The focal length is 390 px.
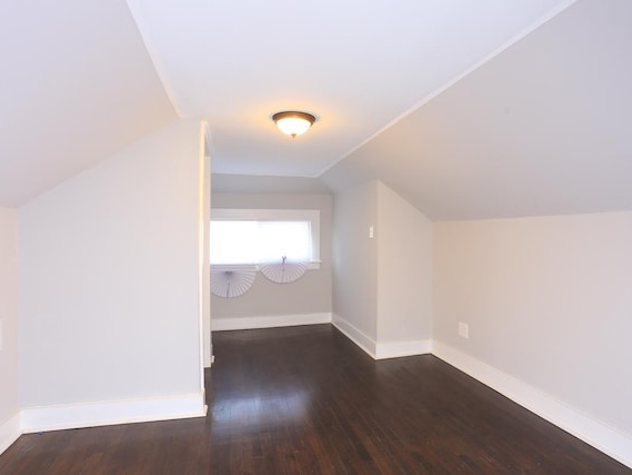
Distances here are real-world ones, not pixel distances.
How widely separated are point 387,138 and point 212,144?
149cm

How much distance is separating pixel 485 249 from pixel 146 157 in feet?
8.86

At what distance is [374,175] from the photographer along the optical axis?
3.82 m

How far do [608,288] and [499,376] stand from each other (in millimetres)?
1181

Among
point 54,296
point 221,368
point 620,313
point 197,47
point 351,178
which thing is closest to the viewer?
point 197,47

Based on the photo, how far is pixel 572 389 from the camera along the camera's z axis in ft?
7.94

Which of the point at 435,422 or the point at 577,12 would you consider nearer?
the point at 577,12

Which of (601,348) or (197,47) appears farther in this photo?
(601,348)

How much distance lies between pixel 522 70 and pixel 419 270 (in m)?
2.56

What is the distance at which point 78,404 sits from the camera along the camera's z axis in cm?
256

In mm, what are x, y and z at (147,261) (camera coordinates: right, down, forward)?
(-1117, 162, 2636)

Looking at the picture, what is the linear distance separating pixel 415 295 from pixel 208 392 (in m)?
2.17

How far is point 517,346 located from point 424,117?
1.84m

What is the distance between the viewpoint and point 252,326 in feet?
16.6

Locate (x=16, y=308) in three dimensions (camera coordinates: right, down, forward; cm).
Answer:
(-184, 44, 248)

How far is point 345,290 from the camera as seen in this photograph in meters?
4.80

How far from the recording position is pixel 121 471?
2.10m

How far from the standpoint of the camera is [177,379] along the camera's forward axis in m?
2.68

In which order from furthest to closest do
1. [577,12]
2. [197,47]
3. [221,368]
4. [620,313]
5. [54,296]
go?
[221,368] → [54,296] → [620,313] → [197,47] → [577,12]

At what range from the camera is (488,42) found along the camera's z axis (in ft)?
5.34

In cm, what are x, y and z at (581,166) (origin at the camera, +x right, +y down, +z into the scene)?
(138, -37, 197)

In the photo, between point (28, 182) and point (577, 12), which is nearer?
point (577, 12)

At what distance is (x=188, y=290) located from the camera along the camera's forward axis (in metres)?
2.69
